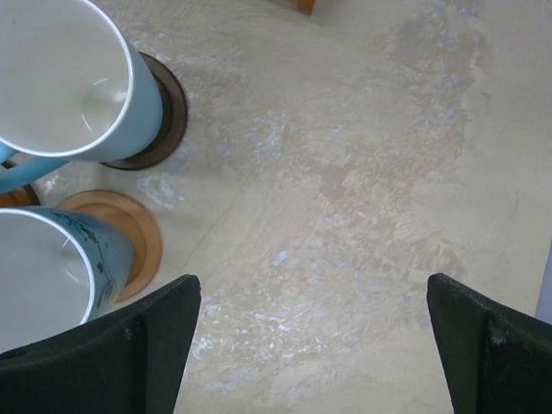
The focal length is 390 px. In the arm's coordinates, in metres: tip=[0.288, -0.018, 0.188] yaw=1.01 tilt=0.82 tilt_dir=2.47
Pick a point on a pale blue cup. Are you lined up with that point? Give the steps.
Pale blue cup: at (79, 98)
Spot straight below the gripper: (288, 242)
Offset right in the picture ≈ -0.150 m
Offset up in the picture ≈ 0.108 m
Picture right, in the arm's axes = (cos(yaw), sin(yaw)) = (cos(1.01), sin(1.01)) = (0.532, 0.847)
Picture up, in the arm's axes = (-sin(yaw), cos(yaw)) = (-0.847, 0.532)
Move = offset right · picture right + offset up · picture up = -0.150 · (0.532, 0.847) + 0.108 · (-0.847, 0.532) = (-0.171, -0.070) m
New position = tip + move = (0.288, -0.018) + (-0.171, -0.070) = (0.117, -0.088) m
Length of the move = √((-0.171)² + (-0.070)²) = 0.185 m
Lined up (within 0.02 m)? 0.185 ≥ 0.02, so no
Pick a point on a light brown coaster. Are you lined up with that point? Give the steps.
Light brown coaster: at (120, 210)
Spot straight below the gripper: (288, 242)
Offset right in the picture ≈ -0.132 m
Offset up in the picture ≈ 0.027 m
Picture right, in the arm's axes = (cos(yaw), sin(yaw)) = (cos(1.01), sin(1.01)) = (0.532, 0.847)
Picture up, in the arm's axes = (-sin(yaw), cos(yaw)) = (-0.847, 0.532)
Move = offset right · picture right + offset up · picture up = -0.132 · (0.532, 0.847) + 0.027 · (-0.847, 0.532) = (-0.093, -0.097) m
New position = tip + move = (0.288, -0.018) + (-0.093, -0.097) = (0.195, -0.115) m
Length of the move = √((-0.093)² + (-0.097)²) = 0.134 m
Lined up (within 0.02 m)? 0.134 ≥ 0.02, so no
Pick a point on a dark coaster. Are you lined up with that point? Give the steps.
Dark coaster: at (173, 127)
Spot straight below the gripper: (288, 242)
Offset right in the picture ≈ -0.089 m
Offset up in the picture ≈ 0.091 m
Picture right, in the arm's axes = (cos(yaw), sin(yaw)) = (cos(1.01), sin(1.01)) = (0.532, 0.847)
Picture up, in the arm's axes = (-sin(yaw), cos(yaw)) = (-0.847, 0.532)
Move = offset right · picture right + offset up · picture up = -0.089 · (0.532, 0.847) + 0.091 · (-0.847, 0.532) = (-0.124, -0.027) m
New position = tip + move = (0.288, -0.018) + (-0.124, -0.027) = (0.164, -0.045) m
Length of the move = √((-0.124)² + (-0.027)²) = 0.127 m
Lined up (within 0.02 m)? 0.127 ≥ 0.02, so no
